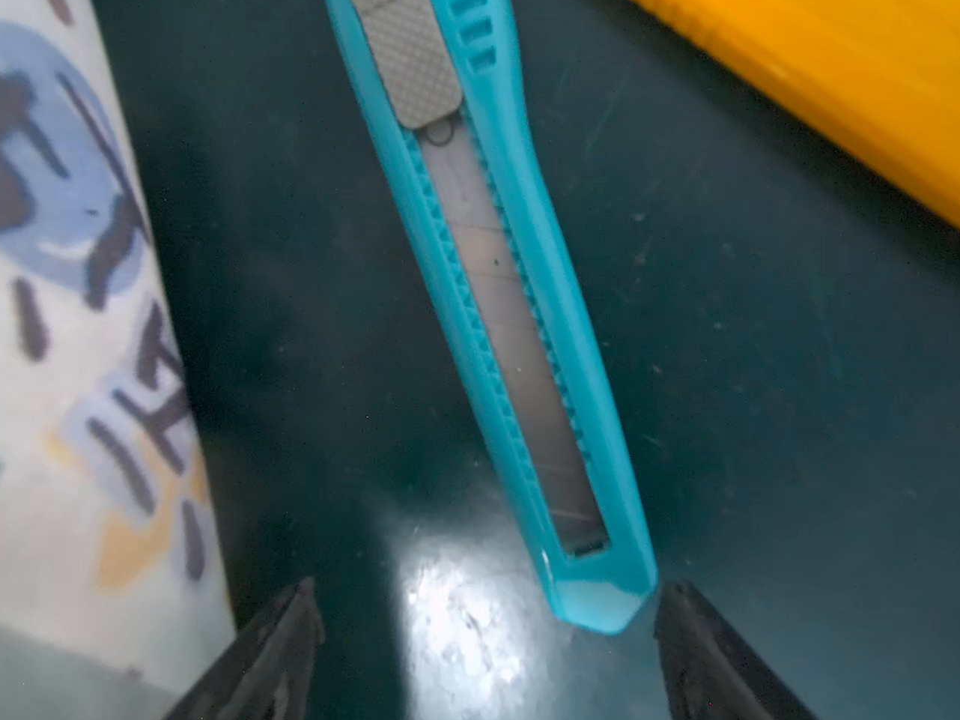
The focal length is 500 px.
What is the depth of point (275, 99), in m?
0.114
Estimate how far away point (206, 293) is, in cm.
12.1
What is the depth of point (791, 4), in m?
0.085
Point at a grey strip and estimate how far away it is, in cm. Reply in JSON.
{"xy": [448, 148], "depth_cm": 9.5}
